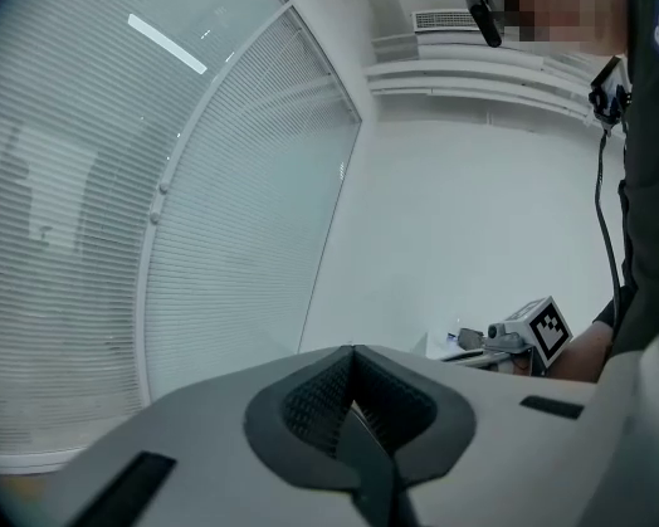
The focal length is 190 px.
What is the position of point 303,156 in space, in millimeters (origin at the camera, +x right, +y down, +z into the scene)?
(-176, -677, 1110)

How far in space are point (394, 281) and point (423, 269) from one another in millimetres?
253

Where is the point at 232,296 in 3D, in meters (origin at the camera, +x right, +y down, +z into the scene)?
(-0.506, 0.171, 0.942)

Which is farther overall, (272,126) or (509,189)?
(509,189)

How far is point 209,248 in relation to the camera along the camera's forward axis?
2.600 ft

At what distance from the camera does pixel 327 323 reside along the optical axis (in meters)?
1.733

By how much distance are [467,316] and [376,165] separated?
158.0cm

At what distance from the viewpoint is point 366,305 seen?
5.198 ft

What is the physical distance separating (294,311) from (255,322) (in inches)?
14.04

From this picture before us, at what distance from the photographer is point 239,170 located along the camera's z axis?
80.4 centimetres

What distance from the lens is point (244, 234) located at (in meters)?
0.928

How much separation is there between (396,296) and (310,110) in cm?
150.7

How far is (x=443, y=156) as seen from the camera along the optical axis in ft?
4.590

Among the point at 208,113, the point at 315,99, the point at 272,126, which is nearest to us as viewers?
the point at 208,113

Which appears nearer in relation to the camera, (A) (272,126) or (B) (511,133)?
(A) (272,126)

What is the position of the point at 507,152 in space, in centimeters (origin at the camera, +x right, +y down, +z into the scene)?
(157.0, -99.6, 111.1)

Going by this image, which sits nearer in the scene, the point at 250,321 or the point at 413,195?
the point at 250,321

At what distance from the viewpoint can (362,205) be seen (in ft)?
5.571

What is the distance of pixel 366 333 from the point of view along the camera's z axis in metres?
1.570

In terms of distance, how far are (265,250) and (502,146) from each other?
7.076ft

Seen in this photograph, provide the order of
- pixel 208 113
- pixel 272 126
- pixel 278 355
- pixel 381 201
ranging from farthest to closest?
pixel 381 201 → pixel 278 355 → pixel 272 126 → pixel 208 113

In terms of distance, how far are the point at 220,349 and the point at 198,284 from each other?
1.291ft

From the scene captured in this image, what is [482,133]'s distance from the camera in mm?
1227
